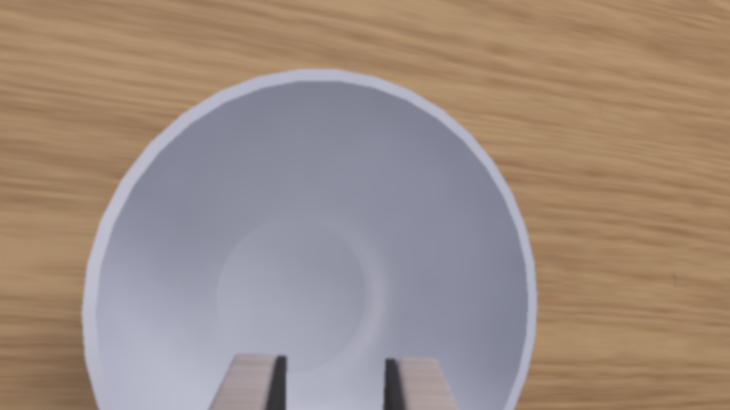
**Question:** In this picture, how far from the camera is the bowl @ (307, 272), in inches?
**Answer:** Estimated at 8.9 in.

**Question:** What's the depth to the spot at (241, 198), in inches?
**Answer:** Close to 8.5 in.

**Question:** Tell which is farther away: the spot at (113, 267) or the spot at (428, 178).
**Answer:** My answer is the spot at (428, 178).

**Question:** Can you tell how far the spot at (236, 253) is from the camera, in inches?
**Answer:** The spot at (236, 253) sits about 8.5 in away.

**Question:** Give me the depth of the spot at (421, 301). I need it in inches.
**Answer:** 9.1 in.

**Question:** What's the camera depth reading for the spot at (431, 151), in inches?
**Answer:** The camera is 8.4 in from the spot at (431, 151).

